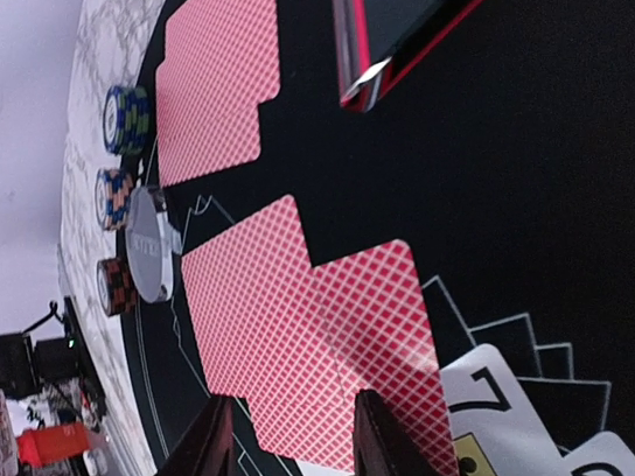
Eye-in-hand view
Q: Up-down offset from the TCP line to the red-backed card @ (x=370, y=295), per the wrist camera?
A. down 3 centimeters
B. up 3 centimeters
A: B. up 3 centimeters
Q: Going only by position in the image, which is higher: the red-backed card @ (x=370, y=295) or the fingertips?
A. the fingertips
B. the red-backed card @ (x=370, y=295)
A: B. the red-backed card @ (x=370, y=295)
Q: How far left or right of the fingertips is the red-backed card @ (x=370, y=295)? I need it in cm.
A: right 2 centimeters
